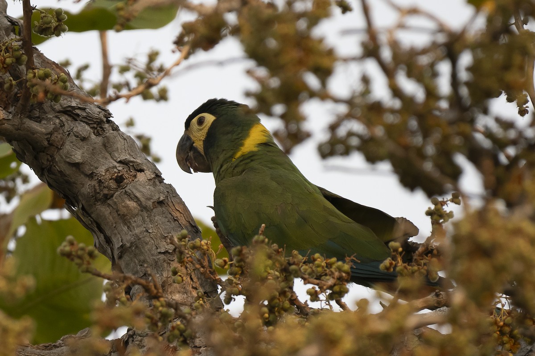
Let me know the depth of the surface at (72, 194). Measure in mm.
around 651 mm
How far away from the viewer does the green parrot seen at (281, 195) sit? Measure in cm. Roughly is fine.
around 71 cm
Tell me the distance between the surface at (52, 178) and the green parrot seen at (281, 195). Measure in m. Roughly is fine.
around 0.19 m
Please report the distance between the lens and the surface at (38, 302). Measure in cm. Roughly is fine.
around 70 cm
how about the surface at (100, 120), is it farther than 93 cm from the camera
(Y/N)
N
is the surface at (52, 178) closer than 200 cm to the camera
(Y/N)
Y
